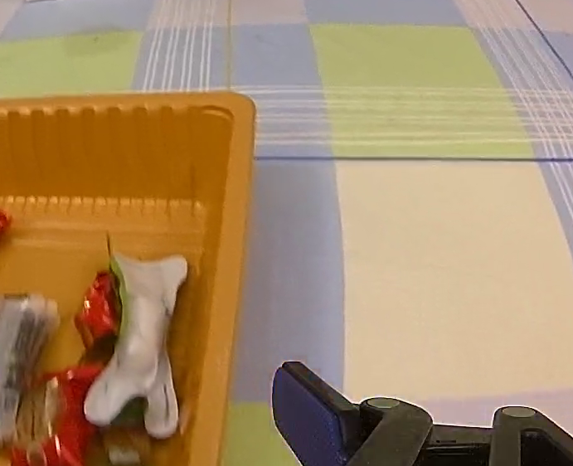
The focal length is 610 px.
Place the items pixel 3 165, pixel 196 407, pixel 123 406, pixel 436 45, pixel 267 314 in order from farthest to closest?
pixel 436 45 > pixel 3 165 > pixel 267 314 > pixel 123 406 > pixel 196 407

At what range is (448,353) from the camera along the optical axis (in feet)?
1.042

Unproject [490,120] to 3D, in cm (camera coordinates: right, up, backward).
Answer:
(15.5, 8.1, -44.1)

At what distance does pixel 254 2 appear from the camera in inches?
22.03

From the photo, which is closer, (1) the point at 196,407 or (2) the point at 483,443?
(2) the point at 483,443

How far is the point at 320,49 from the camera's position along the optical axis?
0.501m

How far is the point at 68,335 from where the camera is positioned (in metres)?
0.319

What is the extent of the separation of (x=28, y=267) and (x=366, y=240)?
20.3 cm

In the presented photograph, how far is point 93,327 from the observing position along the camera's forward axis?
295 mm

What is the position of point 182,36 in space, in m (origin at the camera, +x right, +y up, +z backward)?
(-0.086, 0.171, -0.519)

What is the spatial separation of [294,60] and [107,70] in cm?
15.4

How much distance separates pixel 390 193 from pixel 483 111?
0.391 feet

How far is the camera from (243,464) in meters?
0.276

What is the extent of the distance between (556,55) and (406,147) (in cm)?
20.4

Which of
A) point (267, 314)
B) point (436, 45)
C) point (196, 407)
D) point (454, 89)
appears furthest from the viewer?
point (436, 45)

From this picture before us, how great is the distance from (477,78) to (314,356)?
281 mm

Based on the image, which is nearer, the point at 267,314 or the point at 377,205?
the point at 267,314

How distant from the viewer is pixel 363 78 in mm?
473

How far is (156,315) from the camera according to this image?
305mm

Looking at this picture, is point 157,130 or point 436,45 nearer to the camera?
point 157,130

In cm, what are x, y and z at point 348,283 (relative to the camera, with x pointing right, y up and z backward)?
(3.5, -2.8, -34.8)

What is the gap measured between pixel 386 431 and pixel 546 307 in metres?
0.282

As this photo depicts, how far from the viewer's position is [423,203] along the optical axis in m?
0.389
